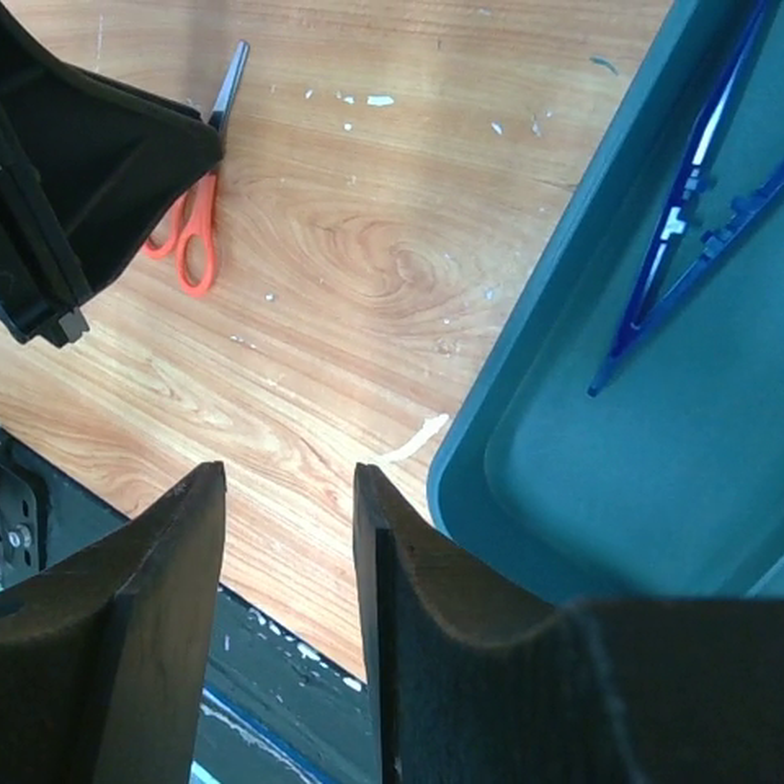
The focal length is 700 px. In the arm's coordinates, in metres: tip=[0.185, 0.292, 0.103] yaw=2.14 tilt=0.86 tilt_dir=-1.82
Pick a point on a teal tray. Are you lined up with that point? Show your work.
Teal tray: pixel (709, 482)
Where the gripper would land if lowered vertically: (473, 389)
Error right in the picture ≈ 0.067 m
Error up in the picture ≈ -0.013 m
Picture right, in the arm's axes = (cos(yaw), sin(yaw)) = (cos(2.14), sin(2.14)) = (-0.539, 0.842)
Picture up, in the arm's axes = (-sin(yaw), cos(yaw)) = (-0.842, -0.539)
Move = error right * picture right + error up * picture up = 0.067 * (-0.539, 0.842) + (-0.013) * (-0.842, -0.539) = (-0.025, 0.063) m
New position = tip + move = (0.185, 0.292) + (-0.025, 0.063) = (0.160, 0.355) m
Distance to move = sqrt((-0.025)^2 + 0.063^2) = 0.068 m
Lined up (within 0.02 m)? 0.068 >= 0.02, so no
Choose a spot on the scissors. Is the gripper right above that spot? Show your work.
Scissors: pixel (190, 219)
Where the gripper would land if lowered vertically: (473, 389)
Error right in the picture ≈ -0.119 m
Error up in the picture ≈ 0.046 m
Picture right, in the arm's axes = (cos(yaw), sin(yaw)) = (cos(2.14), sin(2.14)) = (-0.539, 0.842)
Picture up, in the arm's axes = (-sin(yaw), cos(yaw)) = (-0.842, -0.539)
Move = error right * picture right + error up * picture up = -0.119 * (-0.539, 0.842) + 0.046 * (-0.842, -0.539) = (0.025, -0.125) m
New position = tip + move = (0.185, 0.292) + (0.025, -0.125) = (0.210, 0.167) m
Distance to move = sqrt(0.025^2 + (-0.125)^2) = 0.127 m
Lined up (within 0.02 m)? 0.127 >= 0.02, so no
